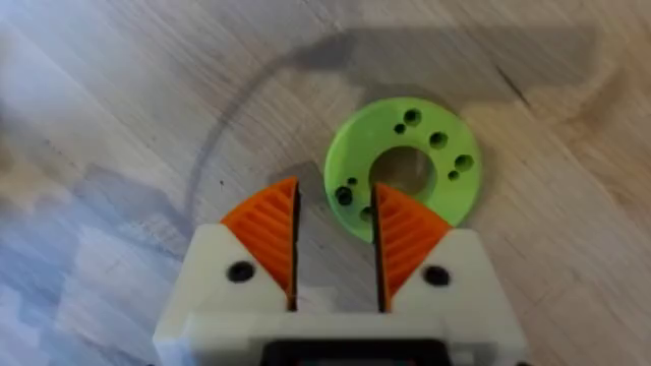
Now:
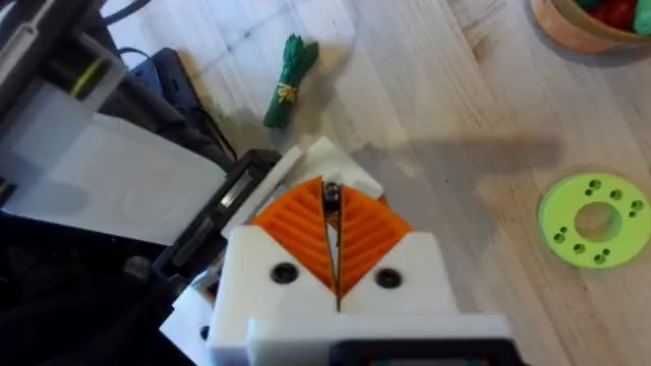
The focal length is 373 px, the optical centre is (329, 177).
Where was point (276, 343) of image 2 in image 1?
moved
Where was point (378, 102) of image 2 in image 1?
[71, 96]
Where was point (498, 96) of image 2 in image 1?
[236, 26]
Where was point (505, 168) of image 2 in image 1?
[291, 137]
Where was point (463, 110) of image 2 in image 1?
[195, 67]
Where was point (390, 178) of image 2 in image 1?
[144, 205]
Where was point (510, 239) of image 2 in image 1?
[340, 235]
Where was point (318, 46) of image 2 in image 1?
out of view
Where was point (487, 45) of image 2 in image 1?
out of view
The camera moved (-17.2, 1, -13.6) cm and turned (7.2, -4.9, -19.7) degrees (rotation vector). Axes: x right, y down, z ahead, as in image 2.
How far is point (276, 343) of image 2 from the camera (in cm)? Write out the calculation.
Match in image 1: it moved, so can't triangulate
Depth ~ 10.6 cm
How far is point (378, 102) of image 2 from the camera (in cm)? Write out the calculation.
Match in image 1: (71, 96)
Lens distortion: small
Without the rotation = (71, 96) rotated by (-7.2, 4.9, 19.7) degrees = (153, 76)
Parallax in x = 153 - 378 = -225 px
Pixels from centre = 153 - 329 = -176 px
Depth = (focal length * move right - pixels from centre * move ahead) / parallax = (373 * (-17.2) - (-176) * (-13.6)) / (-225) = (-6415.6 - 2393.6) / (-225) = -8809.2 / (-225) = 39.2 cm
